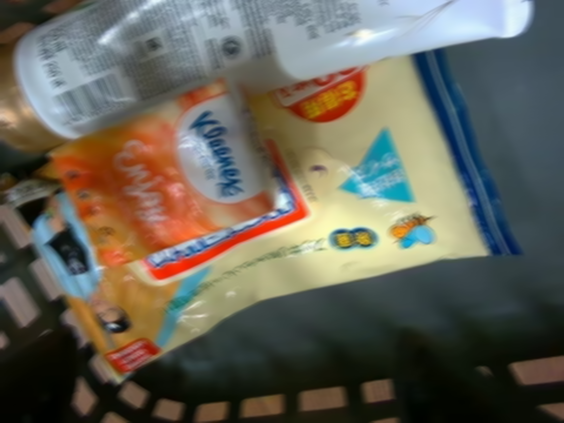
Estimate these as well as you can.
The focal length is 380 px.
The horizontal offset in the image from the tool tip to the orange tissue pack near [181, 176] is 16 millimeters to the left.
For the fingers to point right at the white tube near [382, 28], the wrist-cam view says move up.
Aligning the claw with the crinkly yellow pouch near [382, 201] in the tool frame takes 65 millimeters to the right and 6 millimeters up.
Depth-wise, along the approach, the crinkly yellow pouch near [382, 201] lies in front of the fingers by 76 millimeters.
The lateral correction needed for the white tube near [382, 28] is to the right.
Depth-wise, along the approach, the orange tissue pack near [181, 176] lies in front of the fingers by 56 millimeters.
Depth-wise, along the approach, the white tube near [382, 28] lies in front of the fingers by 83 millimeters.
